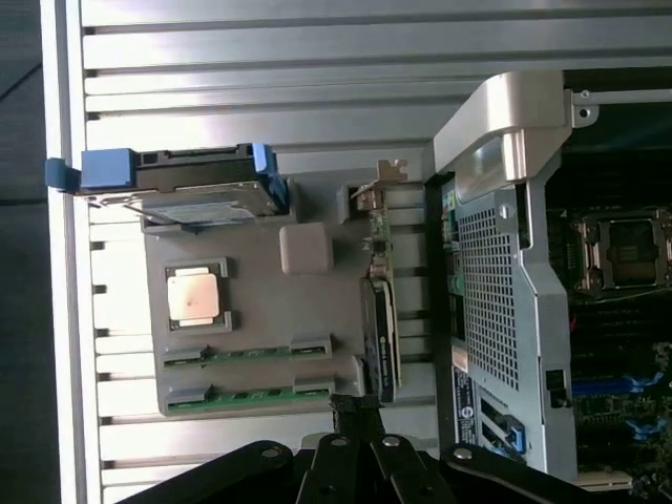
camera to the open computer case located at [504, 263] distance pls
Report lengths in centimeters. Reply in plain English. Answer: It's about 25.1 centimeters away.
Depth-wise, which is further back, the square silver processor located at [194, 294] or the upright hard drive located at [179, 189]? Reply in plain English. Answer: The square silver processor, it's more distant.
Say which is nearer to the lens: the upright expansion card located at [380, 315] or the surface at [401, 26]. Reply in plain English. Answer: Should be the upright expansion card located at [380, 315].
Which is the more distant of the surface at [51, 443] and the surface at [187, 226]? Reply in plain English. Answer: It would be the surface at [51, 443].
From the camera's point of view, is the surface at [644, 470] or the surface at [263, 211] farther away? Reply in plain English. Answer: Farther: the surface at [644, 470]
The surface at [644, 470] and the upright expansion card located at [380, 315]: distance in centimeters? Reply in plain English. Answer: Roughly 29.3 centimeters in a straight line.
Camera-to-surface at [410, 324] range in centimeters? Reply in plain English. Answer: Looks like 38.2 centimeters.
